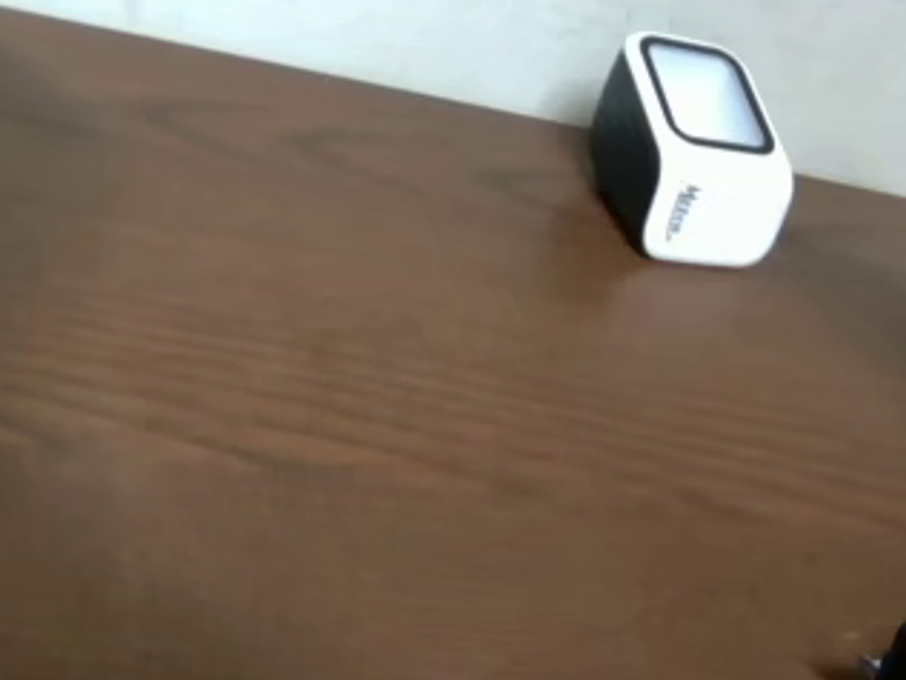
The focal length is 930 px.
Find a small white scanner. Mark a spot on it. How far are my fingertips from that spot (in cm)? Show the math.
Where the fingertips would meet: pixel (418, 671), depth ≈ 9.5 cm
Small white scanner: pixel (690, 164), depth ≈ 48.2 cm
Ahead = object depth - fingertip depth = 48.2 - 9.5 = 38.7 cm
Right of the fingertips ≈ 13.8 cm
Down from the fingertips ≈ -12.7 cm
Distance = √(ahead² + right² + down²) = √(38.7² + 13.8² + (-12.7)²) = 43.0 cm
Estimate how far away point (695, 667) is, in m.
0.305
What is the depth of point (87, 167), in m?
0.434
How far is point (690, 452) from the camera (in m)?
0.391
